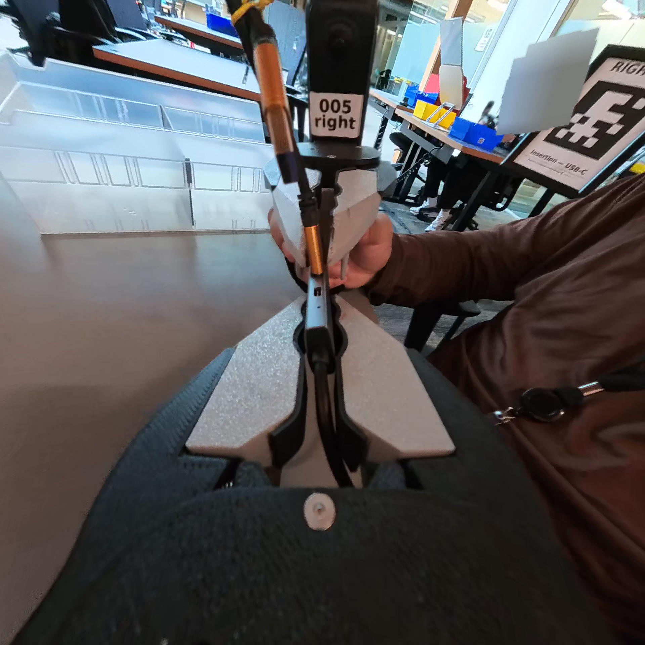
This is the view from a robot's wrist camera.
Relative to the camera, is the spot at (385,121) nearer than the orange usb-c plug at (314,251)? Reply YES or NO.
NO
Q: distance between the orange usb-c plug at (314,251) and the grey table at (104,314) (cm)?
About 19.5 cm, straight-line.
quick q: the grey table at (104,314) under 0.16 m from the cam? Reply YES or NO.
NO
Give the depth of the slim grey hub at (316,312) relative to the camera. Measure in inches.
Roughly 3.8 in.
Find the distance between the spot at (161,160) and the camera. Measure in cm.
25.0 cm or so.
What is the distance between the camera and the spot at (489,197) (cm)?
Looks like 235.2 cm.
